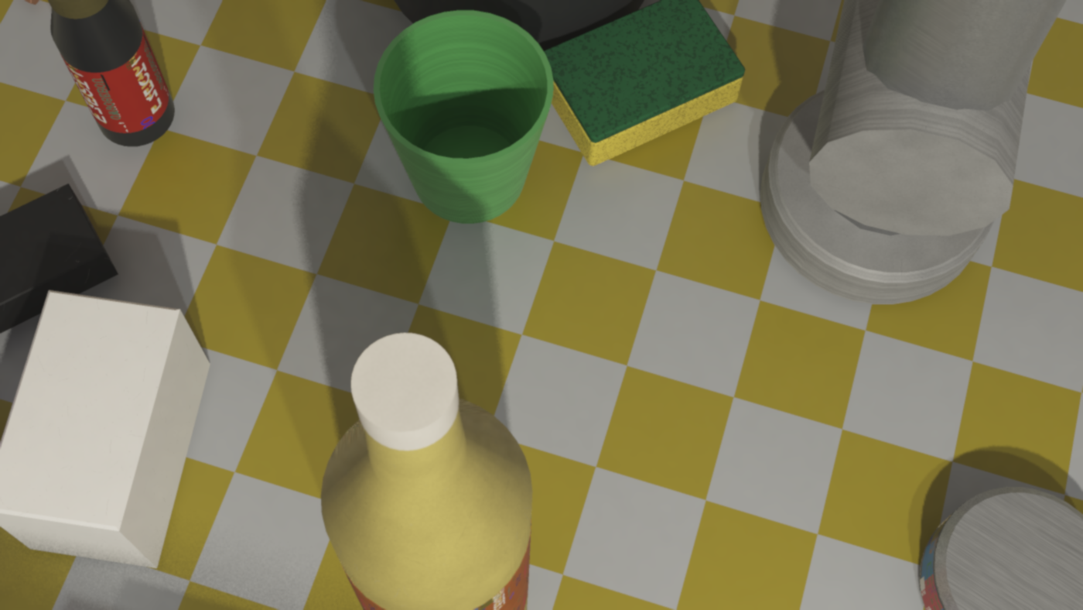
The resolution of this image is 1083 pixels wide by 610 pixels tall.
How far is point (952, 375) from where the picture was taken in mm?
727

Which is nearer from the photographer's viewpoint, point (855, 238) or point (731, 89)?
point (855, 238)

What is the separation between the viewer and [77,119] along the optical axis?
0.778 m

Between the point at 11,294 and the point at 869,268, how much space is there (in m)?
0.433

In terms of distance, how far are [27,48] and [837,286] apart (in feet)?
1.541

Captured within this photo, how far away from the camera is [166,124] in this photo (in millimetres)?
772

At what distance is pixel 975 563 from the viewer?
65.2cm

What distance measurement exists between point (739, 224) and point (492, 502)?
328 mm

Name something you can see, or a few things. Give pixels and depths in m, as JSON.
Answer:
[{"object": "cup", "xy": [465, 110], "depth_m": 0.765}, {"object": "sponge", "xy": [642, 77], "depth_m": 0.758}]

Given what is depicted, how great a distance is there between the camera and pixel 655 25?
0.772 meters

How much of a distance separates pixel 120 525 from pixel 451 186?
0.742ft

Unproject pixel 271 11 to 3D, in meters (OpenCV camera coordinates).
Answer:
(-0.155, -0.168, 0.809)

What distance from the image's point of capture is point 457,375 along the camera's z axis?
0.722 meters

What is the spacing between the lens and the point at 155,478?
65.4 cm

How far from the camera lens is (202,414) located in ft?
2.332

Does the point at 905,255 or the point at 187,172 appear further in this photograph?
the point at 187,172

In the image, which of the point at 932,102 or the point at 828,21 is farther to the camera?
the point at 828,21

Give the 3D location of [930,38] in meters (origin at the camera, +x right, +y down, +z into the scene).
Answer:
(0.159, -0.109, 0.574)
